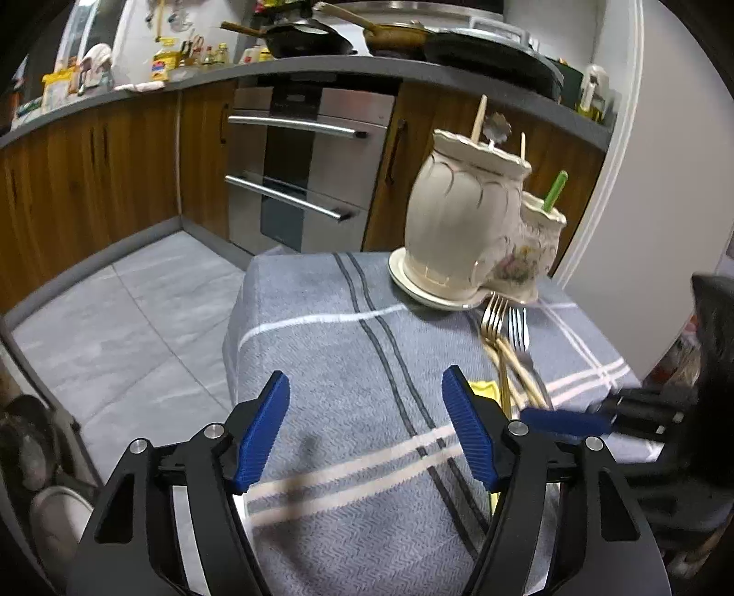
The surface at column 555, row 423 vs the surface at column 578, row 330, which is nearer the lens?
1: the surface at column 578, row 330
2: the surface at column 555, row 423
2
The surface at column 557, row 156 — depth?
1: 38.9 centimeters
2: 73.2 centimeters
1
Please tell me the depth of the surface at column 391, row 79 as seen from the camera.
1: 48.1 centimeters
2: 74.8 centimeters
1
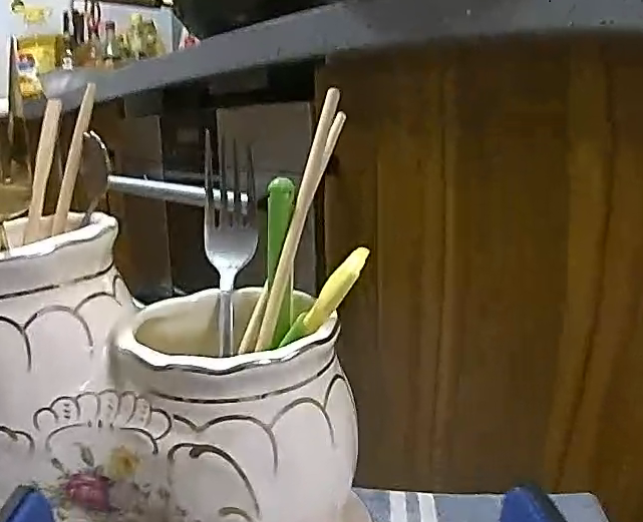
The surface at column 65, row 432 vs the surface at column 111, row 163, which is nearer the lens?
1: the surface at column 111, row 163
2: the surface at column 65, row 432
2
The surface at column 72, row 440 — depth?
1: 87.0 centimeters
2: 20.1 centimeters
3: 32.7 centimeters
4: 53.4 centimeters
2
Please tell me the depth of the surface at column 628, row 441 as seen from the camera.
1: 5.7 centimeters
2: 10.7 centimeters
3: 38.0 centimeters
4: 20.2 centimeters
3
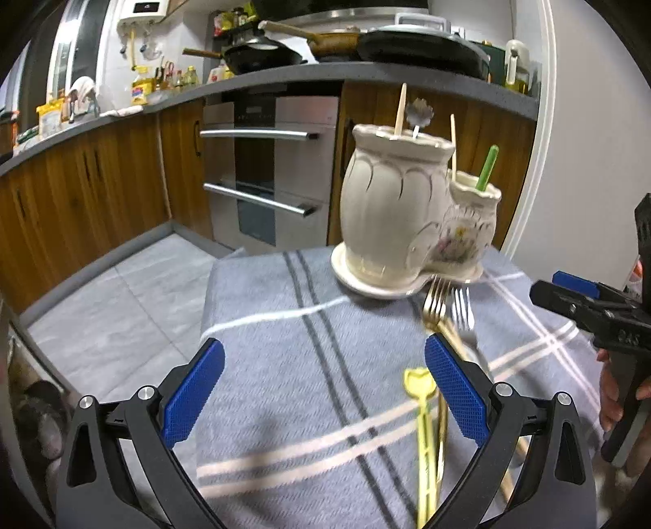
The surface at column 434, row 359 vs the surface at column 184, row 228, which is nearer the lens?
1: the surface at column 434, row 359
2: the surface at column 184, row 228
1
The surface at column 190, row 147 — depth?
1: 87.0 centimeters
2: 56.0 centimeters
1
Please tell me the depth of the surface at column 507, row 136 as seen from the camera.
1: 34.4 centimeters
2: 9.4 centimeters
3: 18.0 centimeters
4: 65.8 centimeters
1
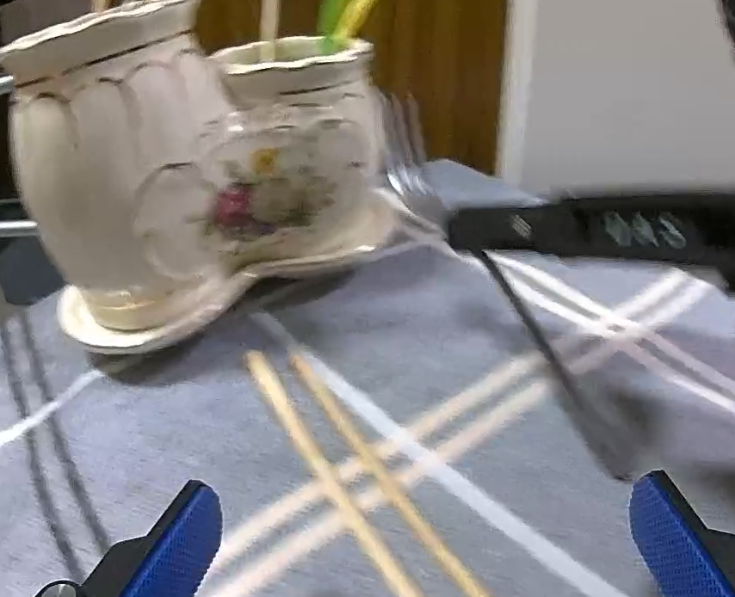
The surface at column 583, row 68 vs the surface at column 251, row 290, which is nearer the lens?
1: the surface at column 251, row 290
2: the surface at column 583, row 68
1
The surface at column 33, row 356 — depth?
1: 23.8 centimeters
2: 46.4 centimeters
3: 177.0 centimeters
4: 90.7 centimeters
1
Please tell me the depth of the surface at column 283, row 72 as seen from the camera.
1: 20.7 centimeters
2: 11.3 centimeters
1
